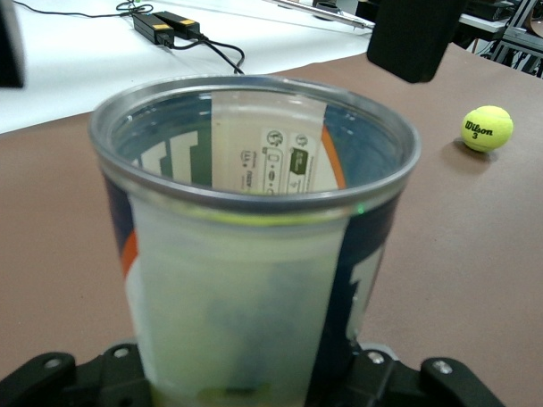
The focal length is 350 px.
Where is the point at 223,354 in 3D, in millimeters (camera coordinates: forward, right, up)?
(87, -12, -38)

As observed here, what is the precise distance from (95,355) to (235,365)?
0.193m

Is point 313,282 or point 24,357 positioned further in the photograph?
point 24,357

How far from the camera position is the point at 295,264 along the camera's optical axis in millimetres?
75

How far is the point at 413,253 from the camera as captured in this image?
34.5 centimetres

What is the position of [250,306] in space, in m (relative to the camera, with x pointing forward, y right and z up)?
(0.080, -0.005, -0.024)

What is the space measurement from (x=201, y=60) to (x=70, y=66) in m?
0.225

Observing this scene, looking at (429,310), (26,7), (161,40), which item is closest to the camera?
(429,310)

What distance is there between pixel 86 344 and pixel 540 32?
70.54 inches

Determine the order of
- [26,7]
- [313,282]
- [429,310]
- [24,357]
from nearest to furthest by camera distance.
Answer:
[313,282] < [24,357] < [429,310] < [26,7]

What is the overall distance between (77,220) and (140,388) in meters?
0.272

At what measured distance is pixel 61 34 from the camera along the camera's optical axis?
0.670m

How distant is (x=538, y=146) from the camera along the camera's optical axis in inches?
22.30

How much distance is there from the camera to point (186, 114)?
0.129 m

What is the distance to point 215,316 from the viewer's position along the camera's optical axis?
8.1cm

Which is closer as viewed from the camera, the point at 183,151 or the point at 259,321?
the point at 259,321

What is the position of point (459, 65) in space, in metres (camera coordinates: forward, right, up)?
(0.849, 0.468, 0.344)

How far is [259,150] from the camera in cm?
14.4

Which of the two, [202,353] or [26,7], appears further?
[26,7]

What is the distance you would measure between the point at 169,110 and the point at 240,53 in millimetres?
655

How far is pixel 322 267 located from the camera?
0.256 feet

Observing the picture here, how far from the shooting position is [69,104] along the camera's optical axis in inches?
18.94

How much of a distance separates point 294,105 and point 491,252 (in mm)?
331
